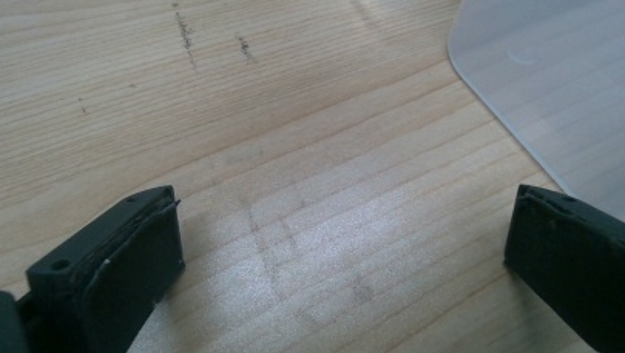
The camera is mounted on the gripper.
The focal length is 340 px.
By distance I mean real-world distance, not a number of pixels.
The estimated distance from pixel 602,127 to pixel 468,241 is 6 centimeters.
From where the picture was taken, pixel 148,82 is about 12 centimeters away.
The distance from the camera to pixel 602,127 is 11 centimeters.
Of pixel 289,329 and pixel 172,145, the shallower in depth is pixel 289,329.
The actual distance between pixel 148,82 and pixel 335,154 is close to 8 centimeters.
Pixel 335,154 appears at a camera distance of 11 centimeters.
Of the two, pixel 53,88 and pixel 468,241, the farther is pixel 53,88.
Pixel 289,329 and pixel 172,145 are 7 centimeters apart.
